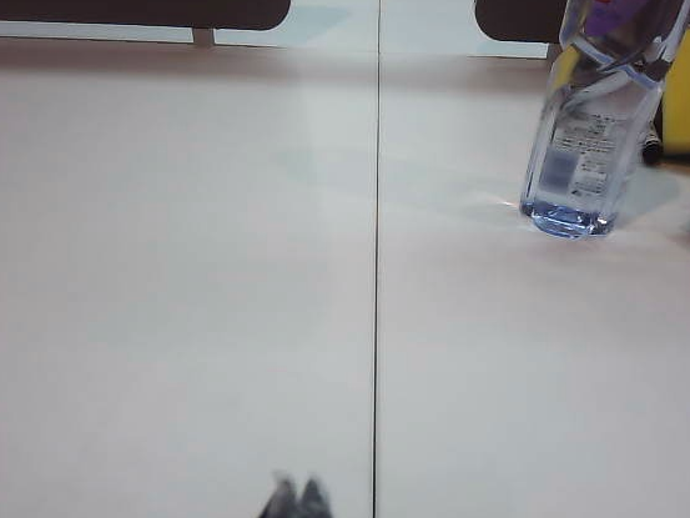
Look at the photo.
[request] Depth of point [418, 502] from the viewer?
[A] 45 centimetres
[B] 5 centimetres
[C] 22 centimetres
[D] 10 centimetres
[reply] C
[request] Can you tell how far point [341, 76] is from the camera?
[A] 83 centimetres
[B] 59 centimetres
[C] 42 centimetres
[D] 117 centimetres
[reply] B
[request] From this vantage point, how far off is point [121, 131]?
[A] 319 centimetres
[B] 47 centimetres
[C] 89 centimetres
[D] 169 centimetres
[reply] B
